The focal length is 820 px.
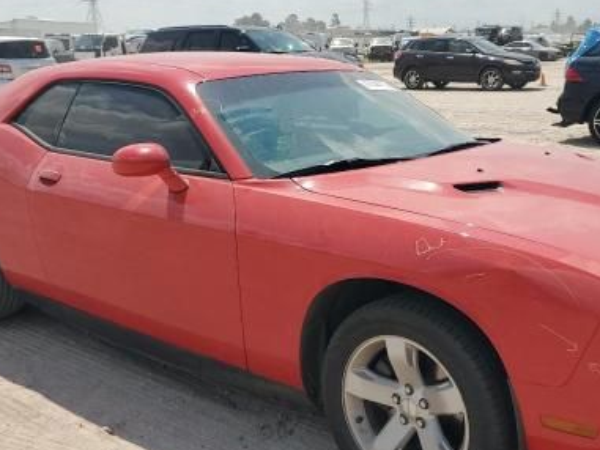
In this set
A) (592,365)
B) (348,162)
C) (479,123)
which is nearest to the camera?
(592,365)

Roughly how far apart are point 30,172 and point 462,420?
250 cm

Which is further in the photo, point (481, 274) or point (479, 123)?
point (479, 123)

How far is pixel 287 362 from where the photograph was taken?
9.98 feet

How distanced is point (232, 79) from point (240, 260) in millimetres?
972

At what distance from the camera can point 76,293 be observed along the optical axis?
154 inches

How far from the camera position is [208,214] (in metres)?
3.17

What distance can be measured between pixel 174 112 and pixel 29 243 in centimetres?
112

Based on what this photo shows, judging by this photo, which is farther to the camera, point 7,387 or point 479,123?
point 479,123

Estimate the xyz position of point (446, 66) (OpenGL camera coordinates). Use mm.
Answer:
(4152, 4489, -22916)

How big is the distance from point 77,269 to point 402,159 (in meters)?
1.57

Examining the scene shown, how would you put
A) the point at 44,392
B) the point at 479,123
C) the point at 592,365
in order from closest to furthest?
the point at 592,365 < the point at 44,392 < the point at 479,123

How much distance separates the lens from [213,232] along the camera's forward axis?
3146 millimetres

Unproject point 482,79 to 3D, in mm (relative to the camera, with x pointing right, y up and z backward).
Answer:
(5111, 4079, -22564)

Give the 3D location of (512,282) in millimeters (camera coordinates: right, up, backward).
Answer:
(618, -167, -2349)

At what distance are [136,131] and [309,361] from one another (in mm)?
1367

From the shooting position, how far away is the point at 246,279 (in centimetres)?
307

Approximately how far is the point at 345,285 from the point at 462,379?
1.79 ft

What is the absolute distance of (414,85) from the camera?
23.7 m

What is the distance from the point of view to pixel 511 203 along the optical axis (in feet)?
9.11

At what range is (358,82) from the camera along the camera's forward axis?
409 centimetres

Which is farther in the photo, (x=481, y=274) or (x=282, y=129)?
(x=282, y=129)

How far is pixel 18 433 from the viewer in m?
3.54
